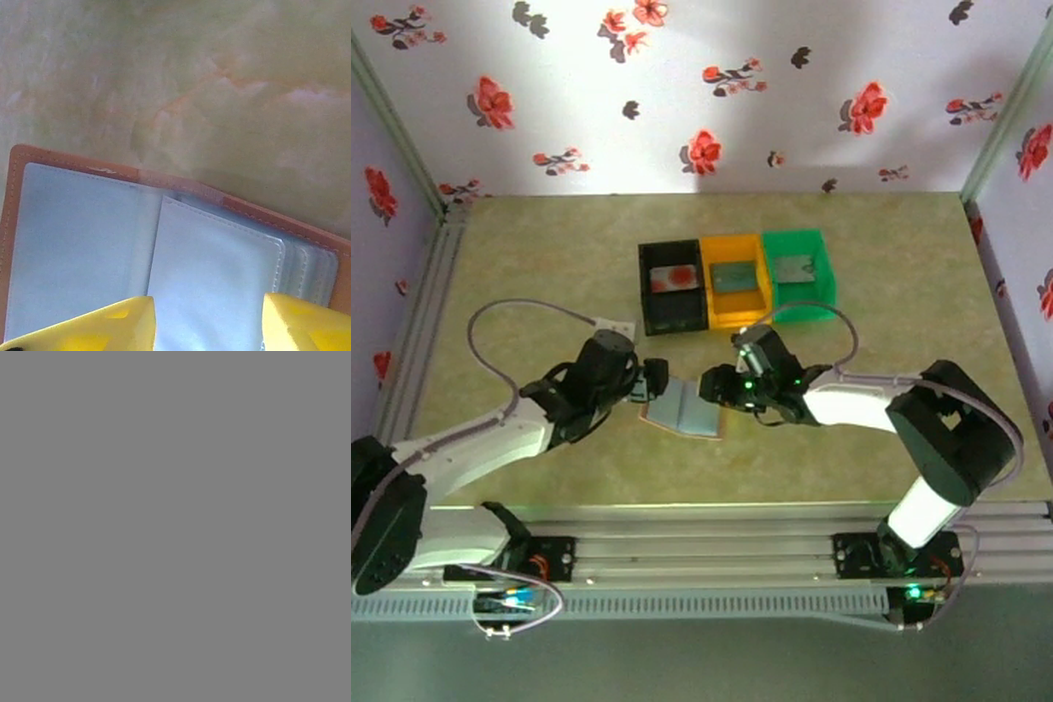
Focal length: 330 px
Input: Depth reading at the pale leaf at 217,266 in cm? Leave out the unit.
Output: 10.8
Input: Order point 337,82 and the holder at 75,241 by distance to the camera: which is closest?
Output: point 337,82
Input: Could you estimate how far point 143,197 is from the camera in cm? Leave out the unit.
Output: 14.0
Input: what is distance between the holder at 75,241 and point 272,46
(in cm) Leave out the unit.
Output: 11.3
Input: Please report the distance between the lens and point 23,30. (in cm) Leave out the unit.
Output: 25.1
Input: Compute the depth of point 297,297 in camera coordinates. (in cm) Leave out the unit.
Output: 9.3
